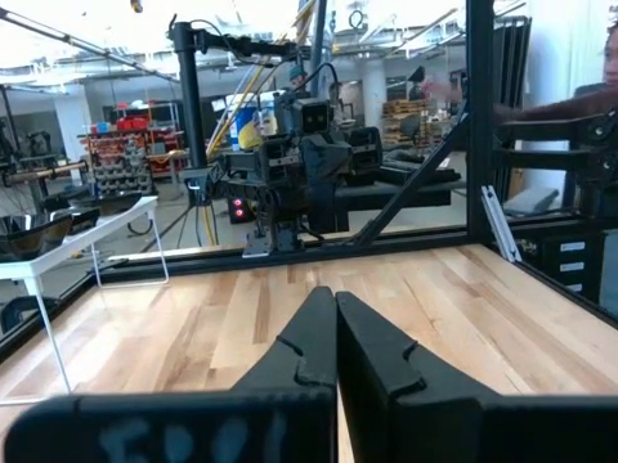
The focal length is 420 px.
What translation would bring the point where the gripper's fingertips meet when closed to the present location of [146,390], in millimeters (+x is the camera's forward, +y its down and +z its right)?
(263, 125, -156)

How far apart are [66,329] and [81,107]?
4222 millimetres

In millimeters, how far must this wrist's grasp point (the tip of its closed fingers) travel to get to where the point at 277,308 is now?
387

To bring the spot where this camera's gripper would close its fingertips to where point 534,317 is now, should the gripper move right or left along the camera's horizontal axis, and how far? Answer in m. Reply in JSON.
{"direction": "right", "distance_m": 0.214}

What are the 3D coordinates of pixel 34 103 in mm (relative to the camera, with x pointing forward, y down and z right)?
(3934, -1233, -2649)

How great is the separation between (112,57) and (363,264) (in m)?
4.195

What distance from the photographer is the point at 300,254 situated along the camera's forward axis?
2.078ft

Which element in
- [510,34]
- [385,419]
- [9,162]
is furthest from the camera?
[9,162]

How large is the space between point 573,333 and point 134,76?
173.43 inches

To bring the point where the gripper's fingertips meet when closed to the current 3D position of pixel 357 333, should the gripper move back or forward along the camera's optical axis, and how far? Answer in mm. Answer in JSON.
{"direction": "back", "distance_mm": 28}

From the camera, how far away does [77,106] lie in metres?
3.998

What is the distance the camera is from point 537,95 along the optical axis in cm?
319.8

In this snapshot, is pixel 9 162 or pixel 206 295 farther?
pixel 9 162

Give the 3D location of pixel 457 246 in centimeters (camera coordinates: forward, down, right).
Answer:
(62.7, 2.2, 22.2)

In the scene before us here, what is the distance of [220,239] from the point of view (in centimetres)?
79.4

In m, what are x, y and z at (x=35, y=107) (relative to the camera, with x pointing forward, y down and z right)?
(3.945, -1.199, -2.644)

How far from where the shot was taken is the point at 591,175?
2.362ft

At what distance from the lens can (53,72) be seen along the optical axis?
388.6 centimetres

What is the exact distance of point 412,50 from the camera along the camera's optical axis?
12.140 ft

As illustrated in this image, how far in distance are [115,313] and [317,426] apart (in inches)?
21.63

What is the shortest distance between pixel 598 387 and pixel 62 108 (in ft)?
15.402

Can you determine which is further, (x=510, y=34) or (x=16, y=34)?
(x=16, y=34)

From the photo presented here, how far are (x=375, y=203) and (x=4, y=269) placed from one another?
0.575 m

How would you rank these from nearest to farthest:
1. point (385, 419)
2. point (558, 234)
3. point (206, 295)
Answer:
point (385, 419) < point (206, 295) < point (558, 234)

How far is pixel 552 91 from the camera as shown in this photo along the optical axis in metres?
3.114

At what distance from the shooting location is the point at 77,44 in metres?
3.799

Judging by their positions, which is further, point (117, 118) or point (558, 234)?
point (117, 118)
